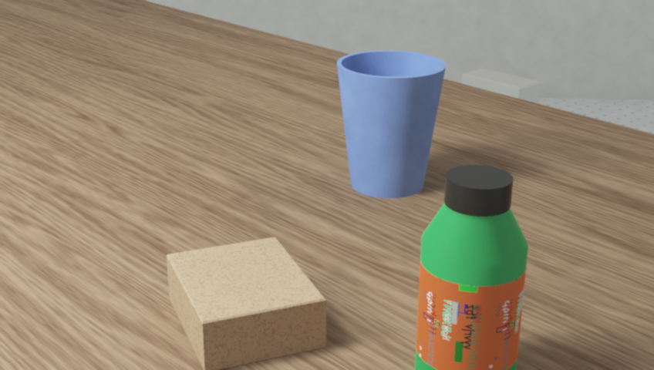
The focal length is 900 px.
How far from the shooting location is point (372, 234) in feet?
1.95

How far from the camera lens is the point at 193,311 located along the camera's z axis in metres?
0.45

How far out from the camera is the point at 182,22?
1.20 metres

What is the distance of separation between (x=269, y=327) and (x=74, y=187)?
27.7cm

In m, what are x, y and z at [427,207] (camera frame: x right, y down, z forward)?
(0.071, 0.016, 0.636)

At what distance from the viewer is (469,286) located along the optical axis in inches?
15.74

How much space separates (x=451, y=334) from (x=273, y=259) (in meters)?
0.12

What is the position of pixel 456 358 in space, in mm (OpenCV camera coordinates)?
(60, 80, 415)

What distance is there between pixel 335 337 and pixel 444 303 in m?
0.09

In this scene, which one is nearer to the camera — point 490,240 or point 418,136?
point 490,240

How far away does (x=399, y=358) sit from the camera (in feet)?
1.50

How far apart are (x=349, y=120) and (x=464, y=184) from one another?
251 millimetres

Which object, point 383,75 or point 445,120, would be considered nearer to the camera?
point 383,75

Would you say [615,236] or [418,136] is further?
[418,136]

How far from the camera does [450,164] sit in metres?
0.72

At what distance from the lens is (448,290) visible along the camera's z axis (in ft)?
1.33

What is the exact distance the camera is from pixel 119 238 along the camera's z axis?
1.922 ft
